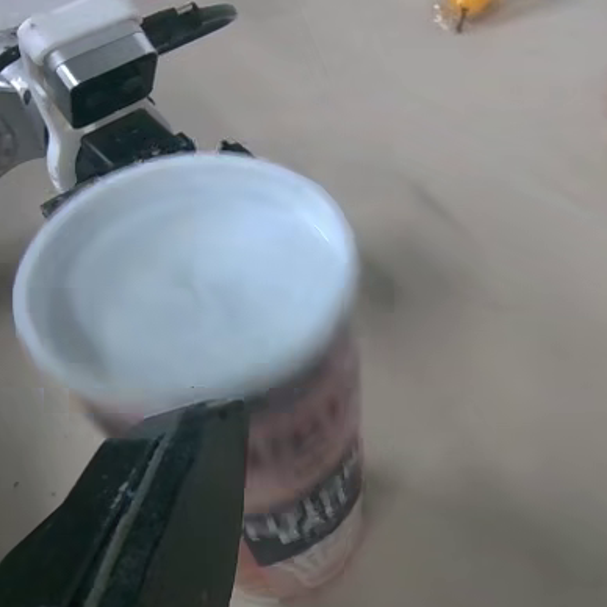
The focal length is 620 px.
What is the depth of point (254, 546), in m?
0.160
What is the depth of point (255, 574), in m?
0.182
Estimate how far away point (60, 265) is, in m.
0.120
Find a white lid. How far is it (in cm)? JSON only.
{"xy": [194, 277], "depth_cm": 12.4}
